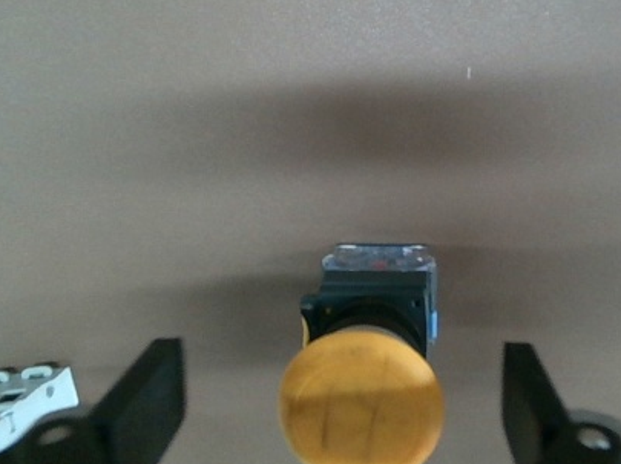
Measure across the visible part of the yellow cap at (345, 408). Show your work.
Actual span ≈ 3.8 cm
Opposite edges: (279, 408), (442, 408)
Span in pixels = 442 − 279 = 163 px
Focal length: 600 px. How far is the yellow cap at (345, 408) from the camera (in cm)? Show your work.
Depth = focal length × actual span / span in pixels = 600 × 3.8 / 163 = 14.0 cm
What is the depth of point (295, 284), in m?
0.213
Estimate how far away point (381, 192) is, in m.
0.206
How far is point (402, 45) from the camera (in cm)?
19.7
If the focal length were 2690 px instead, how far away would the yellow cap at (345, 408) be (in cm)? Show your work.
Depth = focal length × actual span / span in pixels = 2690 × 3.8 / 163 = 62.7 cm
